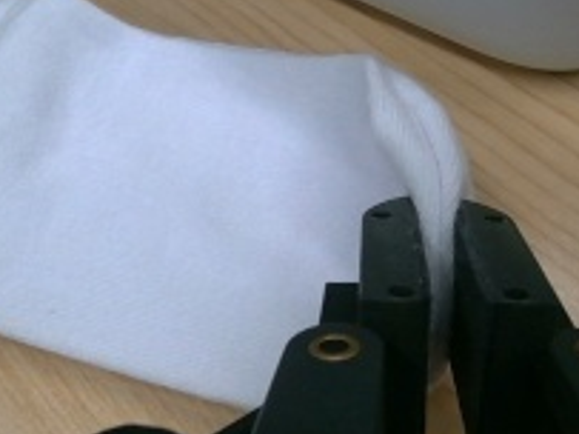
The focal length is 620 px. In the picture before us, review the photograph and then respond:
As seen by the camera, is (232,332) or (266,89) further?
(266,89)

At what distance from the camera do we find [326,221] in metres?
0.121

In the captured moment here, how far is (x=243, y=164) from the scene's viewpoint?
13.6 centimetres

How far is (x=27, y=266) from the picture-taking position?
12.6cm

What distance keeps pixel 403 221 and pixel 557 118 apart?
0.229 ft

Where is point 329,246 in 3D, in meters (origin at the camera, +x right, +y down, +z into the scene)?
(0.008, 0.006, 0.117)

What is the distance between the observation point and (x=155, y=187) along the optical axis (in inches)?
5.36

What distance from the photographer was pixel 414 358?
0.075 m

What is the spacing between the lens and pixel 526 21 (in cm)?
13.4

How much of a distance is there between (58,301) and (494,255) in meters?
0.079

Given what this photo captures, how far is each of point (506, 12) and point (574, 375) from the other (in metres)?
0.098

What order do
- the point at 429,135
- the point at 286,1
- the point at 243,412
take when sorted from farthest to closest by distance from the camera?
the point at 286,1 → the point at 429,135 → the point at 243,412

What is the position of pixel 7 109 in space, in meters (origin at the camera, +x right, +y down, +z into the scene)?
(-0.066, -0.025, 0.159)

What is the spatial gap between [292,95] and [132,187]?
41mm

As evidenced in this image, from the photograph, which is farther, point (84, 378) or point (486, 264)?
point (84, 378)

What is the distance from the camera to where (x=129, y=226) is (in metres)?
0.129

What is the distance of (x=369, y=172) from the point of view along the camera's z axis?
0.420ft

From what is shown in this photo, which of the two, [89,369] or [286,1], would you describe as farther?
[286,1]

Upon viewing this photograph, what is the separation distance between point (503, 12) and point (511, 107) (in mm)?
23

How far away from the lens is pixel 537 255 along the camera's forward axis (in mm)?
124

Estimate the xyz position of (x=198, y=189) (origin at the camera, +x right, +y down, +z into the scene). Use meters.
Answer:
(-0.018, -0.006, 0.133)

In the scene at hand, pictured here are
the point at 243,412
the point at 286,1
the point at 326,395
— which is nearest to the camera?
the point at 326,395

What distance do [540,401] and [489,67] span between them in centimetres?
10.6
